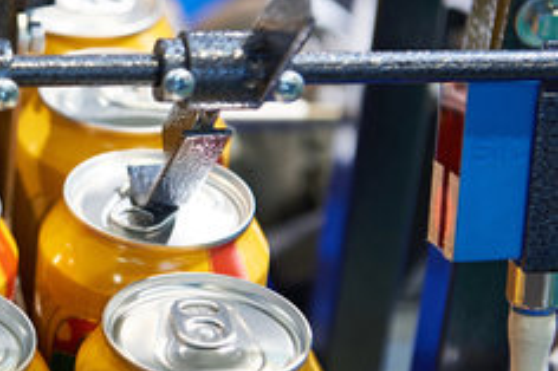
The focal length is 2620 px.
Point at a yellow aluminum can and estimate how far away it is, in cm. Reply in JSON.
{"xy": [128, 251], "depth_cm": 69.7}
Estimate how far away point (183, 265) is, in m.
0.697
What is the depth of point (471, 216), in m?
0.698
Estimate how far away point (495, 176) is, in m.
0.695
